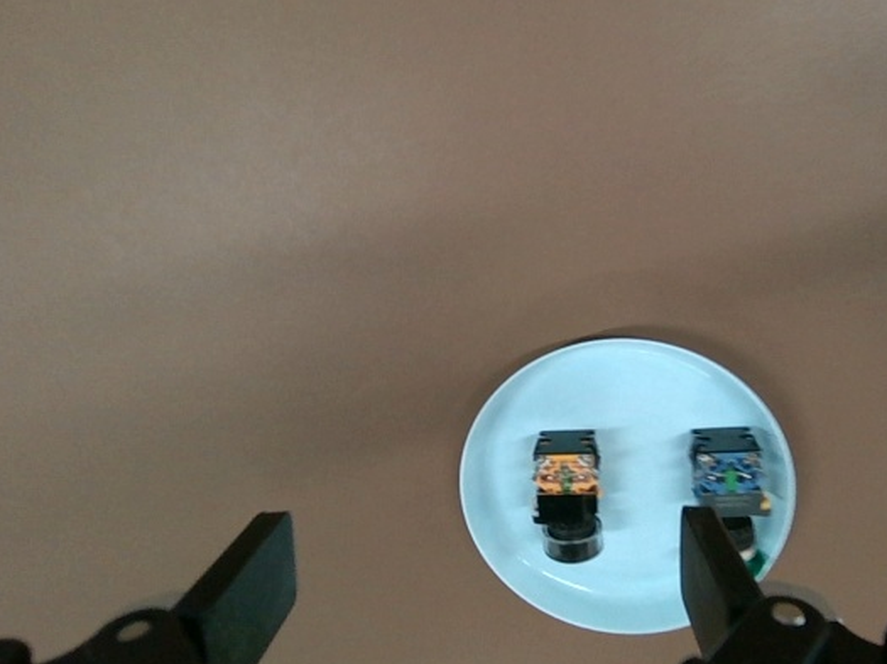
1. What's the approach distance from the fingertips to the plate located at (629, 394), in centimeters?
19.6 centimeters.
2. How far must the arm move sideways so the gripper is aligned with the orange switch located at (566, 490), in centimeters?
Right: 2.8 centimeters.
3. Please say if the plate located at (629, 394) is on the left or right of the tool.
Right.
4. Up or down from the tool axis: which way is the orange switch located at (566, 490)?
Down.
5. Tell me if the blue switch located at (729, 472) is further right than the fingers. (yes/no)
Yes.
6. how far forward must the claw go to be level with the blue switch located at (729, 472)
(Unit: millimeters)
171 millimeters.
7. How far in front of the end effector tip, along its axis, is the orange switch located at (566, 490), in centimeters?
18.0 centimeters.
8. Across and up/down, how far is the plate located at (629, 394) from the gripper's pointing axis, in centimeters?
Right: 6.3 centimeters / down: 2.1 centimeters.
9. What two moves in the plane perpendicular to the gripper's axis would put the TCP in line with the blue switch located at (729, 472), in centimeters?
Right: 11.2 centimeters / down: 5.6 centimeters.
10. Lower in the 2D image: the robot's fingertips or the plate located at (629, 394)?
The robot's fingertips.
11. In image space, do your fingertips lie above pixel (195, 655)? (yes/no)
Yes.
